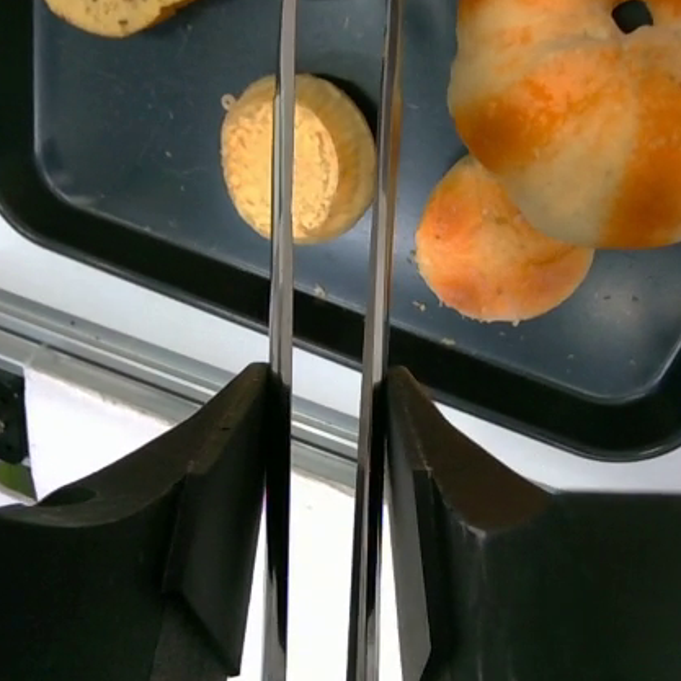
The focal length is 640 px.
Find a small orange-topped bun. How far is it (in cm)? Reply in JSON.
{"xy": [494, 253], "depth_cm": 23.1}
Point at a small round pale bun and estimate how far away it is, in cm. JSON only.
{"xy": [330, 155], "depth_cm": 23.2}
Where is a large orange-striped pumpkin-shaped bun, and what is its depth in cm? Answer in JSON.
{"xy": [640, 66], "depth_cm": 17.2}
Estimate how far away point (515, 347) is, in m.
0.286
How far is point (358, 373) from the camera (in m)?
0.319
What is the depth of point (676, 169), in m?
0.170
